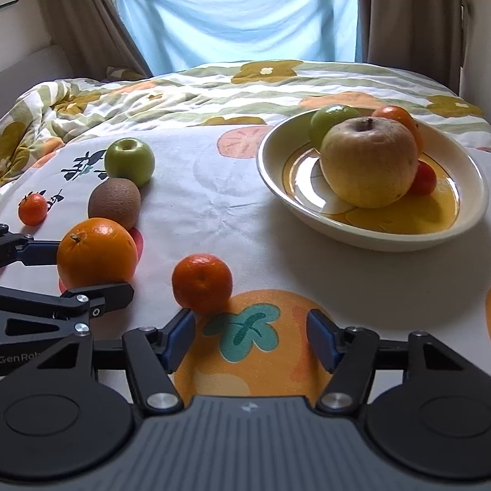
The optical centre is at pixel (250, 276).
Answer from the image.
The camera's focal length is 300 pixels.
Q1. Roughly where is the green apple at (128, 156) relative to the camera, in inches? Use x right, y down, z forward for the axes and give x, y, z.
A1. (-4.5, -3.3, 10.2)

